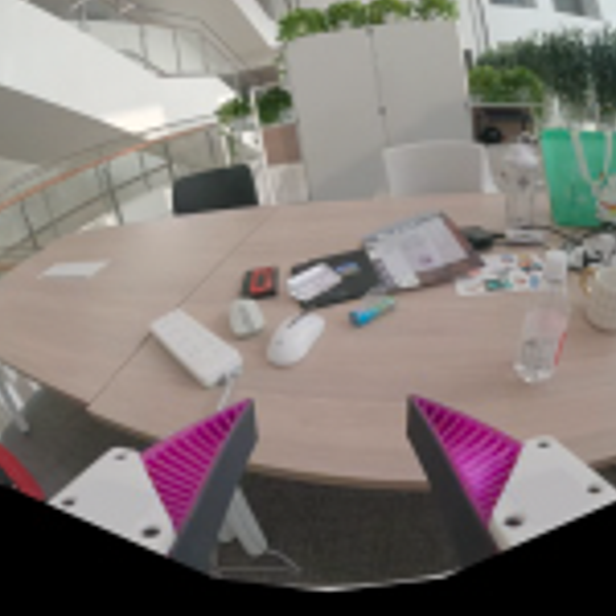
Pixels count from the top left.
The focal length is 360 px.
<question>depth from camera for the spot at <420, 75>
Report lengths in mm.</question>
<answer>2444</answer>
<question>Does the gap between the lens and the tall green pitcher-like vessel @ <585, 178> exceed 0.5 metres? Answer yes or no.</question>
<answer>Yes.</answer>
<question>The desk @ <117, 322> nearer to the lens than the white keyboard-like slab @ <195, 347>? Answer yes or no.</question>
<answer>No.</answer>
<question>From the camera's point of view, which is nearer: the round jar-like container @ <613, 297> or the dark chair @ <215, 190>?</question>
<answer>round jar-like container</answer>
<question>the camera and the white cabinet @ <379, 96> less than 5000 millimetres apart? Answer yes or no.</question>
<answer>Yes.</answer>
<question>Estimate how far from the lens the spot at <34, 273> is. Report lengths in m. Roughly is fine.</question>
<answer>1.20</answer>
